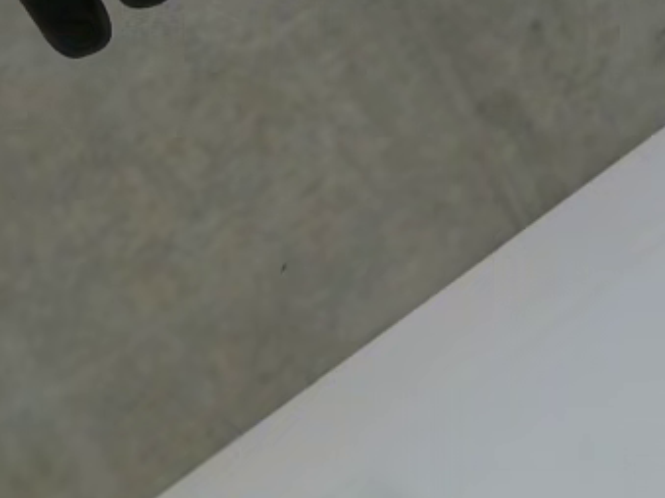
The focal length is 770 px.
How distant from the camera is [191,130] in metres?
0.62

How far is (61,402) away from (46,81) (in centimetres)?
25.1

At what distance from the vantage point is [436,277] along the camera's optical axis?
2.267 ft

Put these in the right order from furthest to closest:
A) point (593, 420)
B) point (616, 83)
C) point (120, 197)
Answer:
point (616, 83) → point (120, 197) → point (593, 420)

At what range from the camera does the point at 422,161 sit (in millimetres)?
672

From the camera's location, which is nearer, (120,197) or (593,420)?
(593,420)

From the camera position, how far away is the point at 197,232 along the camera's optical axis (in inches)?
24.82

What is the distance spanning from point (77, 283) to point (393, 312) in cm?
26.5

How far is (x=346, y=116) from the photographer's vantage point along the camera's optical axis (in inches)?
25.51

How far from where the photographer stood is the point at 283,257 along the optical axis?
653mm

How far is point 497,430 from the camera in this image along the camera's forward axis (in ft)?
1.52

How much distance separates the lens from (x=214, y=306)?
64.4cm

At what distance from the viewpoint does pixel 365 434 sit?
0.55 m

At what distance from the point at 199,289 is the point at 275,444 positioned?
5.48 inches

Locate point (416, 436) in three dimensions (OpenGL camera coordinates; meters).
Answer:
(0.056, -0.123, -0.507)

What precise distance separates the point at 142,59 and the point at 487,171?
310 mm

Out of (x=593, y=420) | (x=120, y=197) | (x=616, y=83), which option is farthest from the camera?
(x=616, y=83)

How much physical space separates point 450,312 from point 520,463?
0.741ft

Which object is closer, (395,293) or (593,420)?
(593,420)

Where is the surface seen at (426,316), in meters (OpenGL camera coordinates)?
(0.081, -0.058, -0.661)

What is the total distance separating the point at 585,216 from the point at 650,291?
0.531ft

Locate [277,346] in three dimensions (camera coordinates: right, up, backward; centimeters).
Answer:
(-4.6, -8.3, -66.4)
